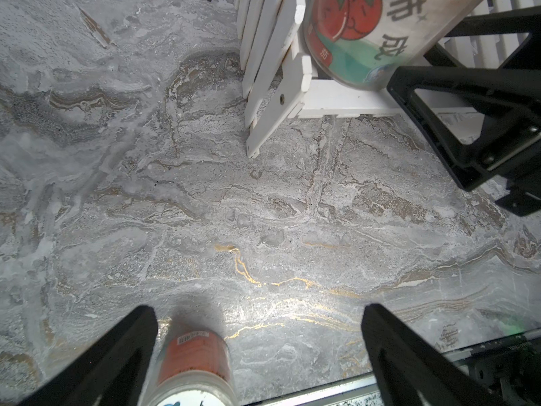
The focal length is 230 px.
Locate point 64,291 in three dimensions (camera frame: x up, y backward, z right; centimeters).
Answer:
(-8.4, -22.6, -21.0)

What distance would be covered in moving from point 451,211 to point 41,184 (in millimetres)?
531

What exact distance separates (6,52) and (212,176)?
244 mm

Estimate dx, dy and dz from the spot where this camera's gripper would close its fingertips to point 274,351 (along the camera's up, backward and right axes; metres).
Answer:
(-0.119, -0.182, 0.008)

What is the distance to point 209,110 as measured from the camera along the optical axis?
271 mm

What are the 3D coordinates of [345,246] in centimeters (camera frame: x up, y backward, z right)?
(-5.3, -31.1, 9.8)

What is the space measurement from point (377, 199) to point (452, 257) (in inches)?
5.79

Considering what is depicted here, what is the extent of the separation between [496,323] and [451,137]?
377 mm

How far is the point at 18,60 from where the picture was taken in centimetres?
21.9

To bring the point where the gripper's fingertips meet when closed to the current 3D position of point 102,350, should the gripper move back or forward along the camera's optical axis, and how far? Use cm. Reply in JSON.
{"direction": "back", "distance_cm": 2.8}

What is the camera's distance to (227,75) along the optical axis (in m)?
0.28

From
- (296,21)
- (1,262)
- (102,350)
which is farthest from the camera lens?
(1,262)

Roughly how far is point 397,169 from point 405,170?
0.01m

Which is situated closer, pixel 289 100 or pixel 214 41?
pixel 289 100

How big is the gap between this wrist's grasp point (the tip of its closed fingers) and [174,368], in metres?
0.15

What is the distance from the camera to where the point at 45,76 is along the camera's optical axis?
0.23 meters

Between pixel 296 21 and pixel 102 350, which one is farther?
pixel 296 21

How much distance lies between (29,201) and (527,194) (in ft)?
1.33

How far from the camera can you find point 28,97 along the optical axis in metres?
0.22

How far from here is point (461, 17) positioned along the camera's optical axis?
0.12 meters

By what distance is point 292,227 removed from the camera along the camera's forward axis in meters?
0.29

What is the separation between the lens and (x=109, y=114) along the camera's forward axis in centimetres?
24.1

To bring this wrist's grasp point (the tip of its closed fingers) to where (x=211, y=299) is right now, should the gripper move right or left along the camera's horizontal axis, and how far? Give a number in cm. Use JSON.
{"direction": "left", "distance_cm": 6.4}

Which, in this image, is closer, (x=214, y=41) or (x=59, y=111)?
(x=59, y=111)

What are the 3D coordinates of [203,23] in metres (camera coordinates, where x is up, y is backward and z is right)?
(0.213, -0.272, -0.085)

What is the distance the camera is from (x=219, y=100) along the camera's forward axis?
274 millimetres

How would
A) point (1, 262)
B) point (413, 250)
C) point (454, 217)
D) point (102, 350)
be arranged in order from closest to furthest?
1. point (102, 350)
2. point (1, 262)
3. point (413, 250)
4. point (454, 217)
